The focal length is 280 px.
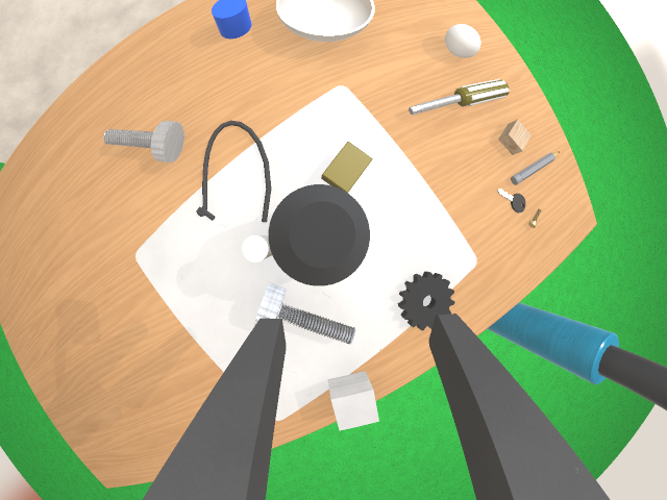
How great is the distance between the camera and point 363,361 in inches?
10.13

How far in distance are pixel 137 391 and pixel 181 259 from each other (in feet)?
0.566

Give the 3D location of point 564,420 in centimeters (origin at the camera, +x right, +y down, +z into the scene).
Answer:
(178.6, 131.8, 137.0)

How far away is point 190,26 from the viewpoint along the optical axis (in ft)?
0.734

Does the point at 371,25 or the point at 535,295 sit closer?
the point at 371,25

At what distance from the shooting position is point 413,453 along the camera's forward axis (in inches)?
49.02

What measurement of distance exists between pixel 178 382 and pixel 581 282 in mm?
2038

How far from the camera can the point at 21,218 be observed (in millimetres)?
211

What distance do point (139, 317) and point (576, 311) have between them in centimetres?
209.4

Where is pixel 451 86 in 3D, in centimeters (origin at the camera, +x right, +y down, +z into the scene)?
(12.9, -17.8, 25.3)

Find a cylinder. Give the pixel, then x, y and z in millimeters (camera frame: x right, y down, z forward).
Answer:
(256, 248), at (-53, -1, 191)

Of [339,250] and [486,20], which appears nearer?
[339,250]

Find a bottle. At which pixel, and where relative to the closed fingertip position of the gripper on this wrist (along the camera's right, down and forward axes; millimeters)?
(319, 234), offset (-15, -33, 38)

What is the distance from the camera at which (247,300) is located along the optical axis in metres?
0.245

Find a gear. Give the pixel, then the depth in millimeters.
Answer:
(417, 295), 247 millimeters

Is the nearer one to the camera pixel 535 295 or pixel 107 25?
pixel 107 25

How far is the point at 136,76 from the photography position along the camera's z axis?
222 mm

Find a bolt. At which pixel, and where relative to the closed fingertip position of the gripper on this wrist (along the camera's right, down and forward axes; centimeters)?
(300, 317), offset (-3.5, 2.9, 13.8)

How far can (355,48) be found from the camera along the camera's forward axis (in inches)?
9.55

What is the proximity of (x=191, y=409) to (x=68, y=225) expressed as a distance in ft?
0.833

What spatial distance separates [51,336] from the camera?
22.4 cm

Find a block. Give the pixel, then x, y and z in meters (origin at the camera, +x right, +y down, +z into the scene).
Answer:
(346, 168), at (0.011, -0.069, 0.229)
